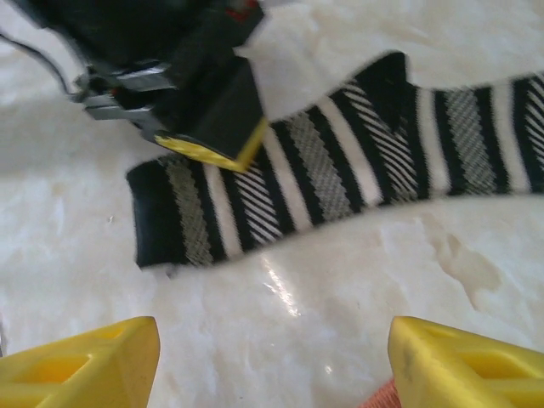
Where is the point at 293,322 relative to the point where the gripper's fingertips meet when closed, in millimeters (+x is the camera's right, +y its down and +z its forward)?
(12, 33, 105)

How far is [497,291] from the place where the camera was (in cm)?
19.5

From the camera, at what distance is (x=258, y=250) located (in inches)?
8.49

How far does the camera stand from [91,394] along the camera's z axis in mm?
55

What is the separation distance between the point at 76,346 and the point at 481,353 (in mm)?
88

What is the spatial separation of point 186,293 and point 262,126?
0.11m

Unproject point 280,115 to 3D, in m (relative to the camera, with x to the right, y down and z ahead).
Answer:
(0.007, -0.069, 0.251)

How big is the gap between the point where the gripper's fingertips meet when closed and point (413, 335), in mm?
36

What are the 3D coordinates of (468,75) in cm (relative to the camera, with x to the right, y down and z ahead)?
(14.9, -10.0, 25.0)

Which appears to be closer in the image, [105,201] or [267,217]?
[267,217]

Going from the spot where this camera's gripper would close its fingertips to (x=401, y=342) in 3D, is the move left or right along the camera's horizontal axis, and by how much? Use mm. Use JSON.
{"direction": "right", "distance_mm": 34}

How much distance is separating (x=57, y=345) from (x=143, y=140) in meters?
0.21

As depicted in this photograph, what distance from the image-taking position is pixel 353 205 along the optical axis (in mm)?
218

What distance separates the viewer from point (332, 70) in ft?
0.86

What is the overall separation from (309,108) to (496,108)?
0.13 meters

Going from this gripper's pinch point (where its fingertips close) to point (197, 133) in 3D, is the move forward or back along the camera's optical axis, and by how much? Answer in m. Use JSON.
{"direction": "forward", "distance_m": 0.073}

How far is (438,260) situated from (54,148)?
0.942 feet

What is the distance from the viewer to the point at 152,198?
223mm

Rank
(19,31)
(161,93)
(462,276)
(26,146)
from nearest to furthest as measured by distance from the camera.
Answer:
(161,93) → (462,276) → (26,146) → (19,31)

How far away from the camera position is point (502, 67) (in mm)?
250

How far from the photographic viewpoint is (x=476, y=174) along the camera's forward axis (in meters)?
0.22

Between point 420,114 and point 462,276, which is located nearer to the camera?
point 462,276

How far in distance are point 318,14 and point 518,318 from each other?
26.8cm

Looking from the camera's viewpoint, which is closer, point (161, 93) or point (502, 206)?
point (161, 93)

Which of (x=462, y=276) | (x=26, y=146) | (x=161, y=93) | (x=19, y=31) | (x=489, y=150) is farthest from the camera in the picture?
(x=19, y=31)

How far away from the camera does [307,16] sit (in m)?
0.28

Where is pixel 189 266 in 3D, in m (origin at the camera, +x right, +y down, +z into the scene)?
(-0.053, 0.038, 0.215)
